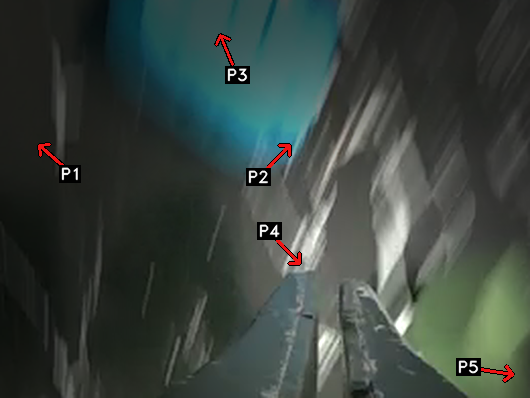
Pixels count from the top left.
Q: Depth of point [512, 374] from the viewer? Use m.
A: 0.270
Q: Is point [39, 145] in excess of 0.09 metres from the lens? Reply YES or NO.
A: YES.
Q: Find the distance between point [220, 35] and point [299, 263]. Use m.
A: 0.073
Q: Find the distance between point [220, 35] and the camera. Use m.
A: 0.215
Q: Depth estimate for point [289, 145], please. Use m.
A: 0.249
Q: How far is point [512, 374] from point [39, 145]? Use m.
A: 0.177
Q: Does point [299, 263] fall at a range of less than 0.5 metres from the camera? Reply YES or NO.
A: YES.
